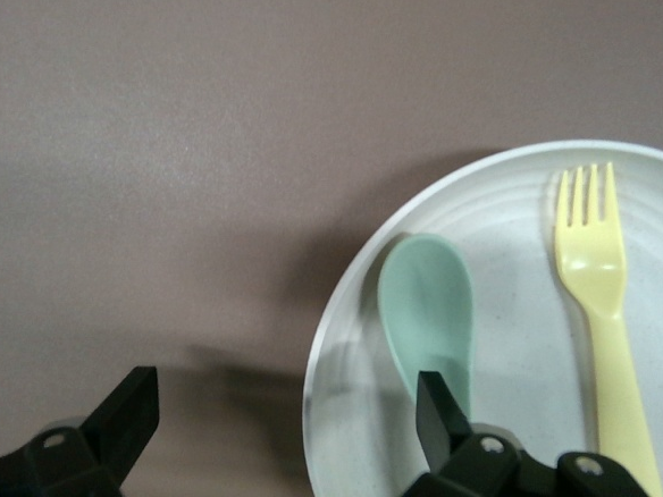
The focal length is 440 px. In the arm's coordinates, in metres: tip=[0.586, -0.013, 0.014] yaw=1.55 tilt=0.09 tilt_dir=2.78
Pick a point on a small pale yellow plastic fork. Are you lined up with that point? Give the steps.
Small pale yellow plastic fork: at (588, 236)
Going straight down, the gripper lands at: (289, 381)
Gap right in the image ≈ 0.122 m
Gap up in the image ≈ 0.057 m
Image right, in the arm's axes = (cos(yaw), sin(yaw)) = (cos(1.55), sin(1.55)) = (0.021, 1.000)
Image up, in the arm's axes = (-sin(yaw), cos(yaw)) = (-1.000, 0.021)
Move = gap right * image right + gap up * image up = 0.122 * (0.021, 1.000) + 0.057 * (-1.000, 0.021) = (-0.054, 0.123) m
Goal = tip + move = (0.586, -0.013) + (-0.054, 0.123) = (0.532, 0.110) m
Distance to move = sqrt((-0.054)^2 + 0.123^2) = 0.134 m
Lined up (within 0.02 m)? 0.134 >= 0.02, so no
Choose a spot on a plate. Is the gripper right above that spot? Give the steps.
Plate: at (492, 207)
Going straight down, the gripper lands at: (289, 381)
Gap right in the image ≈ 0.085 m
Gap up in the image ≈ 0.070 m
Image right, in the arm's axes = (cos(yaw), sin(yaw)) = (cos(1.55), sin(1.55)) = (0.021, 1.000)
Image up, in the arm's axes = (-sin(yaw), cos(yaw)) = (-1.000, 0.021)
Move = gap right * image right + gap up * image up = 0.085 * (0.021, 1.000) + 0.070 * (-1.000, 0.021) = (-0.068, 0.086) m
Goal = tip + move = (0.586, -0.013) + (-0.068, 0.086) = (0.518, 0.073) m
Distance to move = sqrt((-0.068)^2 + 0.086^2) = 0.110 m
Lined up (within 0.02 m)? 0.110 >= 0.02, so no
